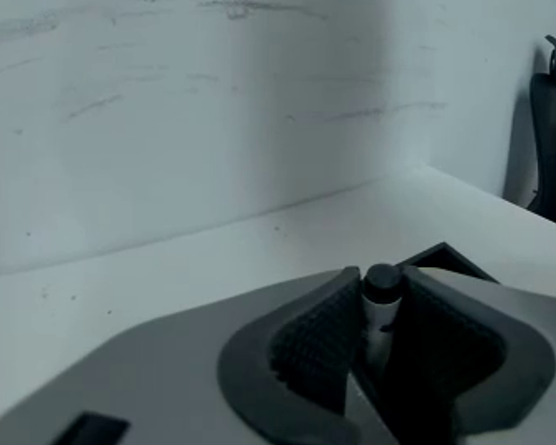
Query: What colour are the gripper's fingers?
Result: The gripper's fingers are black.
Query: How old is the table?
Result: Can't tell from the photo.
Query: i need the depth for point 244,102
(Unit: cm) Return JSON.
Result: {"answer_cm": 29.7}
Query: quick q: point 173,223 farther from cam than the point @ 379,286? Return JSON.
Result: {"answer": true}
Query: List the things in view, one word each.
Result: Gripper, cylinder, wall, table
